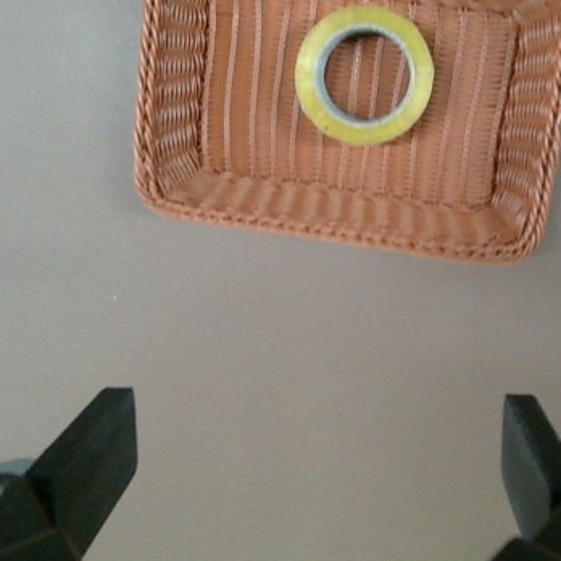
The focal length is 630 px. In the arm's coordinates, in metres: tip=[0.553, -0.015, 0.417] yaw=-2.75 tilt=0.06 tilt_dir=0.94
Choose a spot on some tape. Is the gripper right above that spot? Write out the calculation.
Tape: pixel (366, 73)
Spot straight below the gripper: (373, 207)
Error right in the image ≈ -0.005 m
Error up in the image ≈ 0.120 m
Image right, in the arm's axes = (cos(yaw), sin(yaw)) = (cos(-2.75), sin(-2.75)) = (-0.924, -0.382)
Image up, in the arm's axes = (-sin(yaw), cos(yaw)) = (0.382, -0.924)
Move = error right × image right + error up × image up = -0.005 × (-0.924, -0.382) + 0.120 × (0.382, -0.924) = (0.050, -0.109) m
Target = tip + move = (0.553, -0.015) + (0.050, -0.109) = (0.603, -0.124) m
Distance to move = √(0.050² + (-0.109)²) = 0.120 m
Lined up (within 0.02 m)? 0.120 ≥ 0.02, so no
